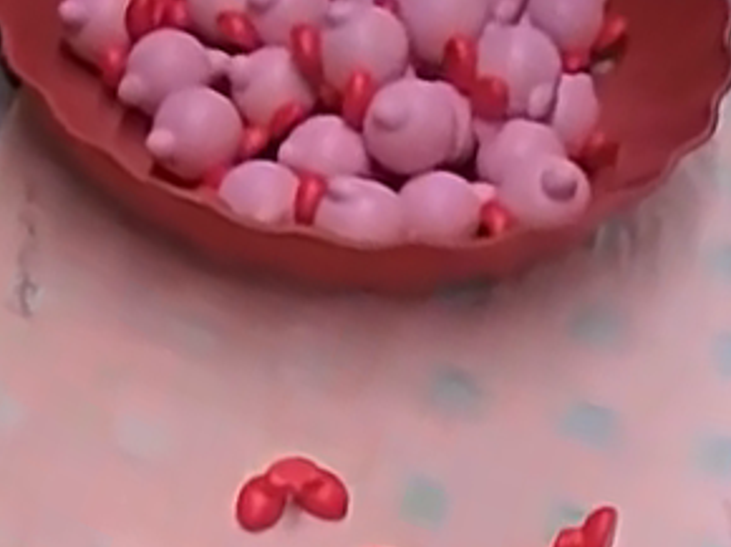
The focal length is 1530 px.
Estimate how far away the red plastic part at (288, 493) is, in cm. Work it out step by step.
Edges: (234, 506), (348, 492)
Real size ~ 3.2 cm
Size in the image = sqrt((348 - 234)**2 + (506 - 492)**2) = 115 px
Depth = focal length * real size / size in the image = 1530 * 3.2 / 115 = 42.6 cm
